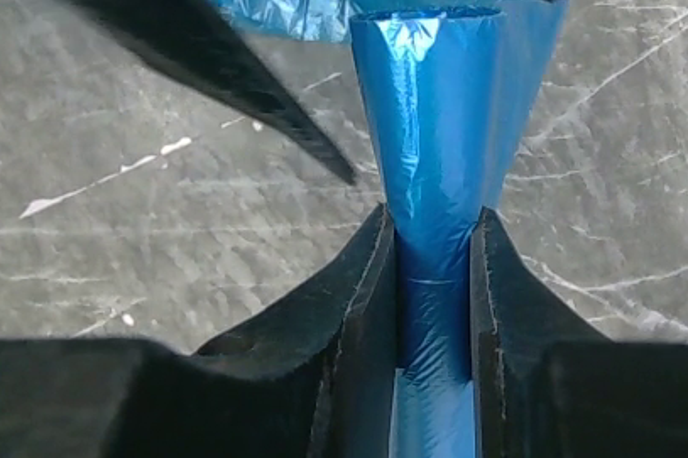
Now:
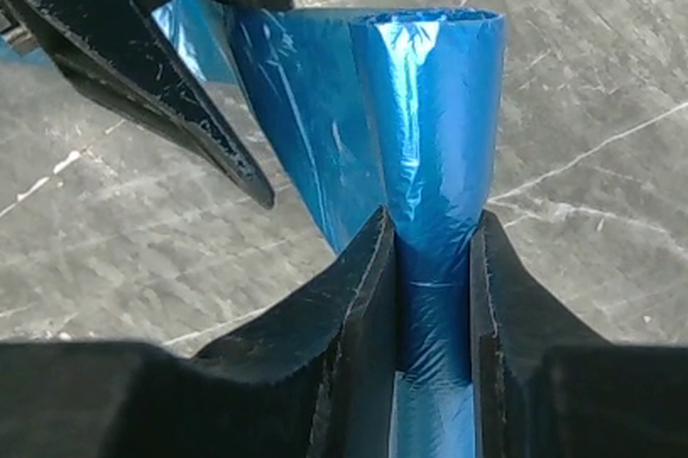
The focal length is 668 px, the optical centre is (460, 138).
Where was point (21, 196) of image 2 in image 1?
[124, 168]
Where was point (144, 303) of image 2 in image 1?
[212, 305]
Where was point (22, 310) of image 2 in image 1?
[95, 281]
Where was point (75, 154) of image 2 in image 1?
[186, 140]
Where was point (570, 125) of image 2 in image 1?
[682, 234]
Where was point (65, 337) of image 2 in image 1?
[125, 316]
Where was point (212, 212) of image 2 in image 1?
[303, 231]
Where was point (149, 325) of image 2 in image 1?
[211, 327]
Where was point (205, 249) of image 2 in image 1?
[286, 266]
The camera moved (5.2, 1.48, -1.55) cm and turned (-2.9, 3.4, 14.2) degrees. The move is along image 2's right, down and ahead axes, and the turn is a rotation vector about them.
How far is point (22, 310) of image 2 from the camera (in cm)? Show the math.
Same point in image 1: (95, 281)
Lens distortion: small
Corrected for the turn = (95, 281) rotated by (2.9, -3.4, -14.2) degrees = (91, 342)
Parallax in x = 91 - 22 = 69 px
Pixels from centre = 91 - 460 = -369 px
Depth = (focal length * move right - pixels from centre * move ahead) / parallax = (668 * 5.2 - (-369) * (-1.55)) / 69 = (3473.6 - 571.95) / 69 = 2901.65 / 69 = 42.1 cm
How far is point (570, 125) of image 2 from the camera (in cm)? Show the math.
Same point in image 1: (682, 234)
Lens distortion: small
Corrected for the turn = (682, 234) rotated by (2.9, -3.4, -14.2) degrees = (651, 147)
Parallax in x = 651 - 570 = 81 px
Pixels from centre = 651 - 460 = 191 px
Depth = (focal length * move right - pixels from centre * move ahead) / parallax = (668 * 5.2 - 191 * (-1.55)) / 81 = (3473.6 - (-296.05)) / 81 = 3769.65 / 81 = 46.5 cm
